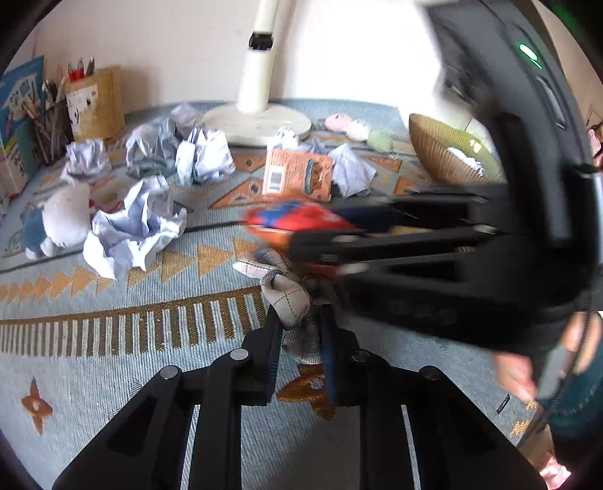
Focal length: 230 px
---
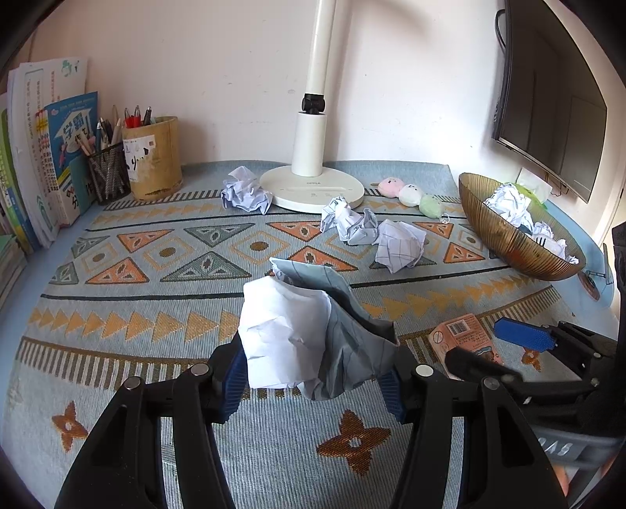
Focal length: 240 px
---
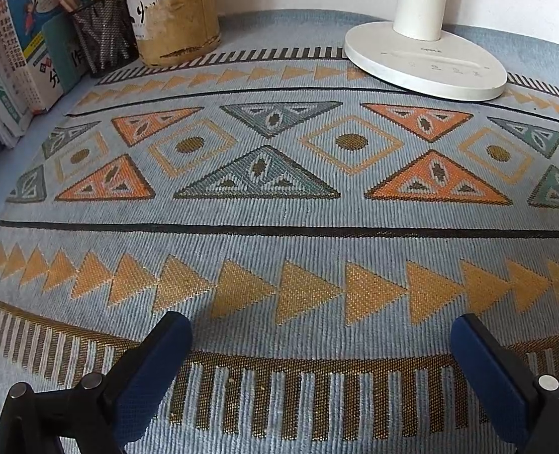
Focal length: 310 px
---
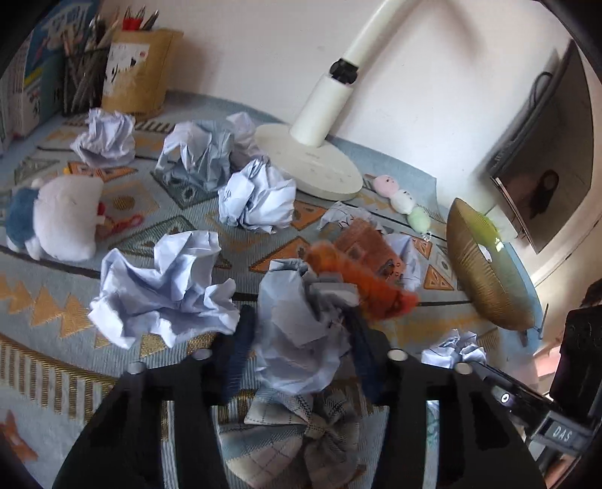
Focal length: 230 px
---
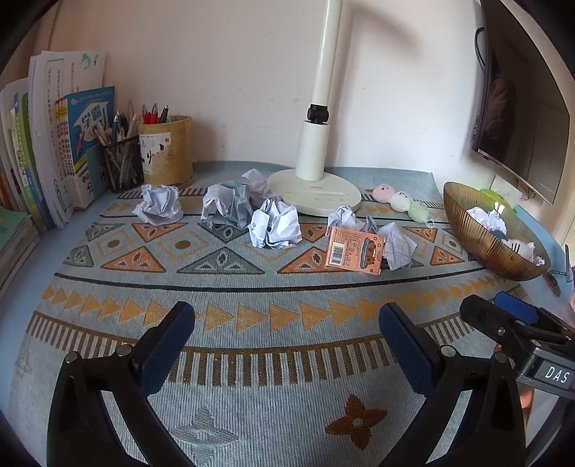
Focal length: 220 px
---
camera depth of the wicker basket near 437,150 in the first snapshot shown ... 8.9 inches
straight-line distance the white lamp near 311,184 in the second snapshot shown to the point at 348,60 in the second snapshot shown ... 9.6 inches
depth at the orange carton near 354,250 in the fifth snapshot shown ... 8.1 inches
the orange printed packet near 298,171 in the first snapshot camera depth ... 7.1 inches
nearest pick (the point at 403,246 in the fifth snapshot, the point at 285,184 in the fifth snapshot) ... The point at 403,246 in the fifth snapshot
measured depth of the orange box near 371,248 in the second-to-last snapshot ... 5.9 inches
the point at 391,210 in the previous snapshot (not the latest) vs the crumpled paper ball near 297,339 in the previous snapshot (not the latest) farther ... The point at 391,210 in the previous snapshot (not the latest)
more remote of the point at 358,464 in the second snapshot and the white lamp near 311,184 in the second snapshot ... The white lamp near 311,184 in the second snapshot
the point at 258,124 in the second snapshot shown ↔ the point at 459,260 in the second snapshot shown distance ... 14.6 inches
